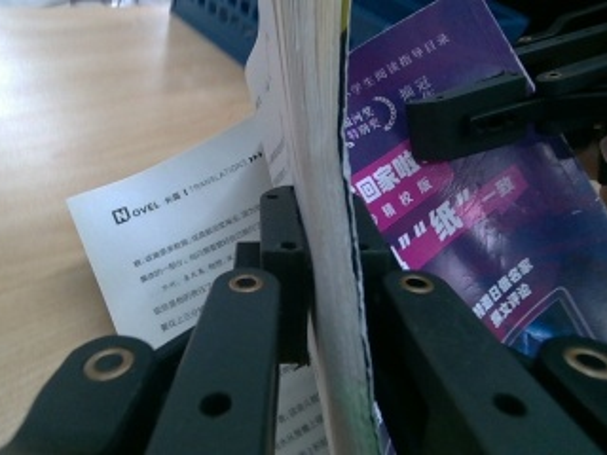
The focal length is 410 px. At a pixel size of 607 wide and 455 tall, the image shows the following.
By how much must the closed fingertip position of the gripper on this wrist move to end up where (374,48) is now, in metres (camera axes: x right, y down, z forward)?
(0.023, -0.074, 0.042)

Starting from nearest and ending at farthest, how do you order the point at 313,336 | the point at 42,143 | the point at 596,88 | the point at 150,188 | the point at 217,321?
1. the point at 217,321
2. the point at 313,336
3. the point at 596,88
4. the point at 150,188
5. the point at 42,143

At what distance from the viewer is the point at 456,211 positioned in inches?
6.12

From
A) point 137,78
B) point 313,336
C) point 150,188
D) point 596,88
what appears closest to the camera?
point 313,336

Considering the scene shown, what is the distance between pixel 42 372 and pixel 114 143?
146mm

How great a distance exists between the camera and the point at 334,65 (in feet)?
0.235

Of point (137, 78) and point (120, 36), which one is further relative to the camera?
point (120, 36)

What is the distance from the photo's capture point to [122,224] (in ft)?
0.560

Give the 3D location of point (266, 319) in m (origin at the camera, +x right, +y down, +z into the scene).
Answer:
(-0.006, 0.014, 0.064)

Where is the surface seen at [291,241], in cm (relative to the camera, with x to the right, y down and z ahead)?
(-0.3, 0.3, 8.5)

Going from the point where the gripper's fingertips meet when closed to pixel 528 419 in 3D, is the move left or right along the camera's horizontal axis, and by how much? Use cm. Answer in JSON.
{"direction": "right", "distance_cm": 2.2}

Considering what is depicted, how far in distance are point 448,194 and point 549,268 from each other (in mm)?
44

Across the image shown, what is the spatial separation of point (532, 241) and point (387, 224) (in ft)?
0.186

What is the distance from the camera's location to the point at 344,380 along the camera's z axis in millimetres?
74

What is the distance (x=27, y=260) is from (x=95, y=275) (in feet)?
0.116

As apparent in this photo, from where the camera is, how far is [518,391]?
5.2 cm

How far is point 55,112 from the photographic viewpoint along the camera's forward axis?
0.814 feet

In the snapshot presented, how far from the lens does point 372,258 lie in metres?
0.081

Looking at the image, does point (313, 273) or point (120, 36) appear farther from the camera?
point (120, 36)

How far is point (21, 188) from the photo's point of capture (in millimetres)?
198

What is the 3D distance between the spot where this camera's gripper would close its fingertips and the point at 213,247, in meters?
0.073

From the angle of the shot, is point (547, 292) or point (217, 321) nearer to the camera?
point (217, 321)

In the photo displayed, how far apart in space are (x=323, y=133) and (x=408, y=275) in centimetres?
3.1

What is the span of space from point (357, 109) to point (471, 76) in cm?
4.4

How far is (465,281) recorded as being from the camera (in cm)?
14.9

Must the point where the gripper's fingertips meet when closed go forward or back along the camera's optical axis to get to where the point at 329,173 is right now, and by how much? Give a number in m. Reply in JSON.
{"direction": "back", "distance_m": 0.036}

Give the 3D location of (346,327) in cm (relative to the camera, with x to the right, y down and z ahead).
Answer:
(0.7, 1.8, 7.3)
